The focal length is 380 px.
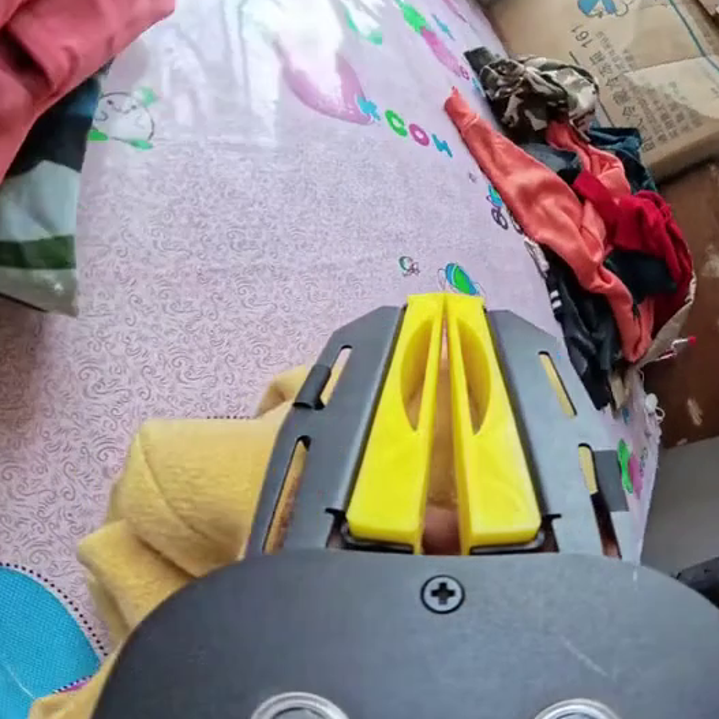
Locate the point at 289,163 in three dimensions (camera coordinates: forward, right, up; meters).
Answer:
(0.283, -0.061, 0.155)

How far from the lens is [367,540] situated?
68 mm

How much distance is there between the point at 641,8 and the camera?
2.567 ft

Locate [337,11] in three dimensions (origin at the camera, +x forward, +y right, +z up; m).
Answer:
(0.396, -0.054, 0.475)

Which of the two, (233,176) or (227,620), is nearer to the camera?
(227,620)

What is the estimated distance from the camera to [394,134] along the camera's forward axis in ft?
1.33

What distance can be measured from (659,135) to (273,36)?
132.8 cm

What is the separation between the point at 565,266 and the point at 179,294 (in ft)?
2.19

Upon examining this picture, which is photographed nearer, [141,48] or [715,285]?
[141,48]

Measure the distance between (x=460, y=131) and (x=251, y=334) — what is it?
53.0cm

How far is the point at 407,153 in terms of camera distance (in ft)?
1.35

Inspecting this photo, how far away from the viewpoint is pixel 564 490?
0.07m

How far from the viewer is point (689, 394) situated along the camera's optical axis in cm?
109.2

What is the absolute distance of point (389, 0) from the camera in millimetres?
536

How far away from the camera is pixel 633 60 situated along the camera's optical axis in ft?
2.84

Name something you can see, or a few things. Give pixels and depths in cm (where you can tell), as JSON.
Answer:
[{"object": "pink patterned bed sheet", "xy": [235, 212], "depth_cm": 24.1}, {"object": "yellow coat", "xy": [180, 498]}]

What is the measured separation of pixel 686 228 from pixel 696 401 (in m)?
0.66

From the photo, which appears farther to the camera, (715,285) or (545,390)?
(715,285)
